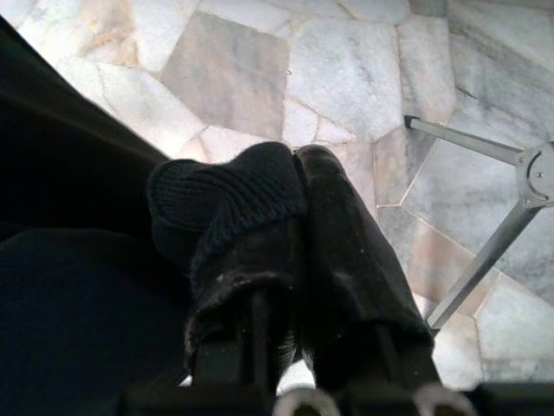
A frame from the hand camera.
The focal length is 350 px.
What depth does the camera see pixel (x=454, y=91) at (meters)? approx. 0.838 meters
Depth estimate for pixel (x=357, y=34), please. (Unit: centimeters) approx. 85.2 centimeters
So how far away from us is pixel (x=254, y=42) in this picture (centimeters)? approx. 82.1 centimeters
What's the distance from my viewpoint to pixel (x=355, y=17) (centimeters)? approx. 86.1 centimeters
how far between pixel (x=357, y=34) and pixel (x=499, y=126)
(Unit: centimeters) approx. 40.3 centimeters
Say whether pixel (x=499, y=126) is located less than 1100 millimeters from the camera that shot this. yes
